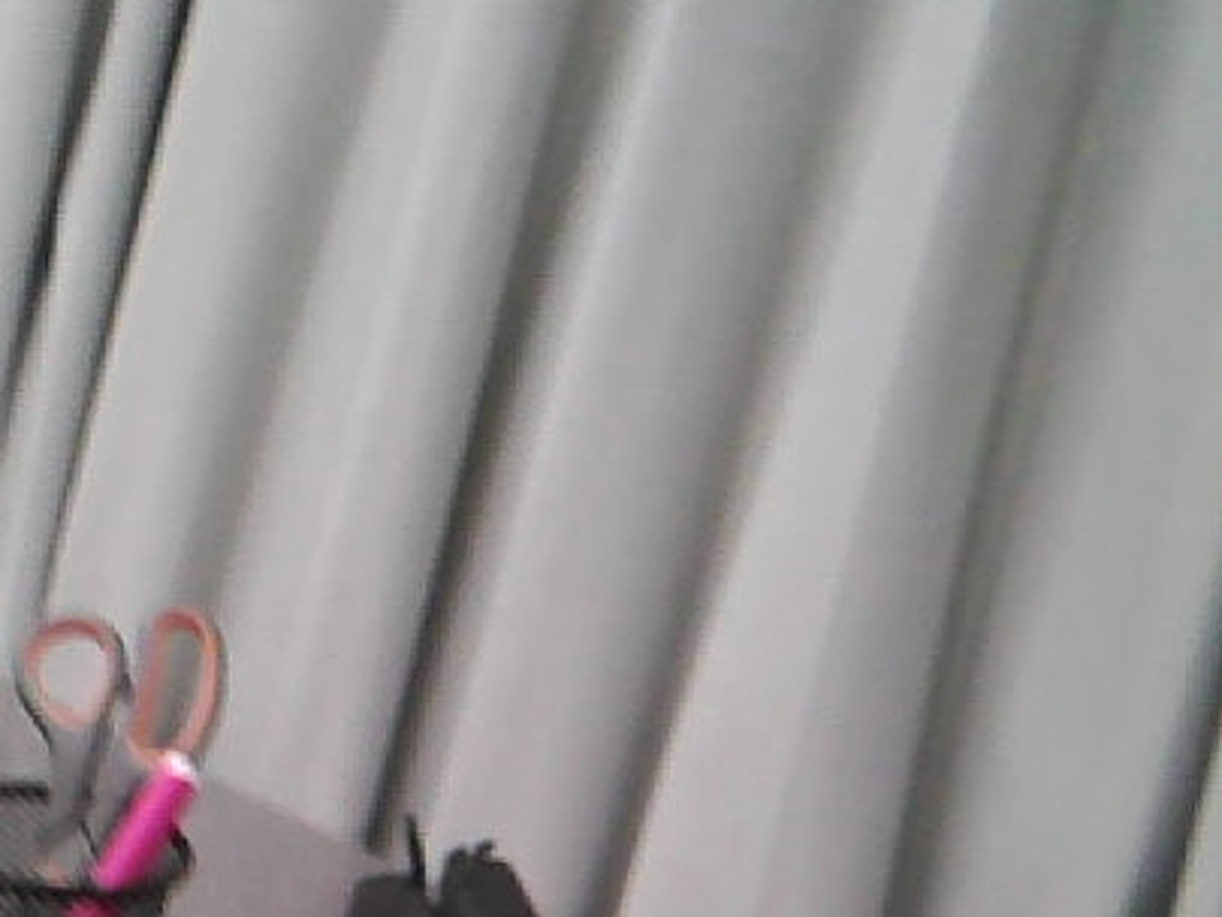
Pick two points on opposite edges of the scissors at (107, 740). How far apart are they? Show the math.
True size: about 5.9 cm
Edges: (49, 748), (213, 727)
Apparent size = sqrt((213 - 49)^2 + (748 - 727)^2) = 165 px
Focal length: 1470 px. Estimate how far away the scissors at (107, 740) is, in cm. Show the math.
Distance from the camera = focal length * true size / apparent size = 1470 * 5.9 / 165 = 52.6 cm
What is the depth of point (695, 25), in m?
0.722
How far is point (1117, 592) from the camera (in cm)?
66.9
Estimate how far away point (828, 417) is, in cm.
69.6
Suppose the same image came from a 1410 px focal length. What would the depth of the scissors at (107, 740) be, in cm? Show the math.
Distance from the camera = focal length * true size / apparent size = 1410 * 5.9 / 165 = 50.4 cm
